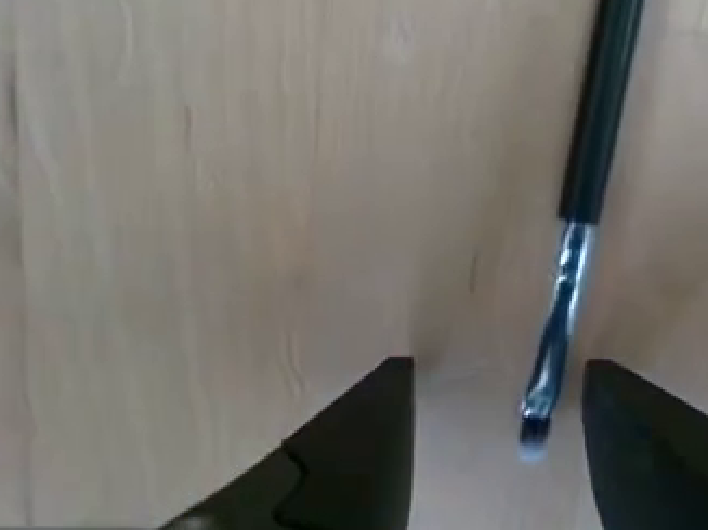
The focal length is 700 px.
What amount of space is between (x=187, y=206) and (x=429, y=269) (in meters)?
0.038

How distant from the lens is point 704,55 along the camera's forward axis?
91mm

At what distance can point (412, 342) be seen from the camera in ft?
0.355

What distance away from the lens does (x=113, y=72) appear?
107mm

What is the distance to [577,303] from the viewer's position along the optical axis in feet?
0.334

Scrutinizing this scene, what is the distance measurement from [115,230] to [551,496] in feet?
0.264

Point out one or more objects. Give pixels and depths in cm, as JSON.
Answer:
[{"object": "thin dark paintbrush", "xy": [605, 61], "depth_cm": 9.2}]

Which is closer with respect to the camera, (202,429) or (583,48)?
(583,48)

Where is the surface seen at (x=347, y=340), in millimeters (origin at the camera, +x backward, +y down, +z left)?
(-110, 12, 1)

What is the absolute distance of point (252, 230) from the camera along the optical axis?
10.9 cm

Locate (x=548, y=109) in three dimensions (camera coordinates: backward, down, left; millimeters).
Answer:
(-96, -22, -28)

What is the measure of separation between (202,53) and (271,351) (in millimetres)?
46

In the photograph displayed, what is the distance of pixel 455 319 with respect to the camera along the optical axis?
10.6cm

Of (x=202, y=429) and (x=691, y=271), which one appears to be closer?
(x=691, y=271)

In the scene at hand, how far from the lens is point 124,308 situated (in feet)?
0.380

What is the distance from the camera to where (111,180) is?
0.365 ft

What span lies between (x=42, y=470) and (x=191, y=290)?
0.143 feet
